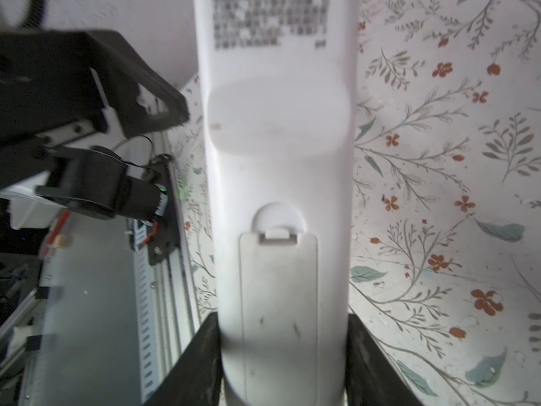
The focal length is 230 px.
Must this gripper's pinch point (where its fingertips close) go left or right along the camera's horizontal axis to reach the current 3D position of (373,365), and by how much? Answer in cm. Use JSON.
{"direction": "right", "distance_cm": 2.6}

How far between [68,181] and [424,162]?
16.04 inches

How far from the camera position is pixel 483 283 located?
0.511 feet

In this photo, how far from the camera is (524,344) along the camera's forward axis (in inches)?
5.42

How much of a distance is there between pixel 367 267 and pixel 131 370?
1.233ft

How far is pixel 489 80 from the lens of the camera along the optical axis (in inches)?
7.28

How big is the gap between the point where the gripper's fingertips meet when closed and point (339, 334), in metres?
0.026

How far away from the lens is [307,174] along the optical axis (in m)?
0.066

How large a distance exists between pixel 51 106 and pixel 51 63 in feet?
0.076

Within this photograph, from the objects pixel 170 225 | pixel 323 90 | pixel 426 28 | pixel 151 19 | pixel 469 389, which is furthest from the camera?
pixel 151 19

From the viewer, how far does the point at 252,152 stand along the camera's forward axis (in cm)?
6.6

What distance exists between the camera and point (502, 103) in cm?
17.5

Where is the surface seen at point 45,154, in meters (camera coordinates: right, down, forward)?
(-0.138, -0.028, 0.149)

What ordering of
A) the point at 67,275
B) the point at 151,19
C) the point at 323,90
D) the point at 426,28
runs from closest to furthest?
the point at 323,90 → the point at 426,28 → the point at 151,19 → the point at 67,275

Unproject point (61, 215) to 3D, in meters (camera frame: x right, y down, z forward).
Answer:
(-0.612, 0.034, 0.706)

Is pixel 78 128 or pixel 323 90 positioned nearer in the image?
pixel 323 90

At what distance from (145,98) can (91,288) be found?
51.8 centimetres

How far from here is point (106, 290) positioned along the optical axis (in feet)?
1.538

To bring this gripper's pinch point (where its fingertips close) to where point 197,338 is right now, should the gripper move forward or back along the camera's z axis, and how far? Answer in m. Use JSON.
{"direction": "back", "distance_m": 0.017}

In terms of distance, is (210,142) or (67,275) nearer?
(210,142)

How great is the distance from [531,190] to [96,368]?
2.023 ft

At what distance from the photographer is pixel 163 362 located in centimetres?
32.1

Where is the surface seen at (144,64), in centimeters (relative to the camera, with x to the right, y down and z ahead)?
(-7.6, -7.9, 14.1)

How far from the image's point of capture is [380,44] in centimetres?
25.9

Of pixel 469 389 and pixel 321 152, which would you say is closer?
pixel 321 152

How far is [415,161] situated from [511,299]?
118 millimetres

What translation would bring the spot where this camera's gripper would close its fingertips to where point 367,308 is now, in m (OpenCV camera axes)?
(0.080, 0.039, 0.101)
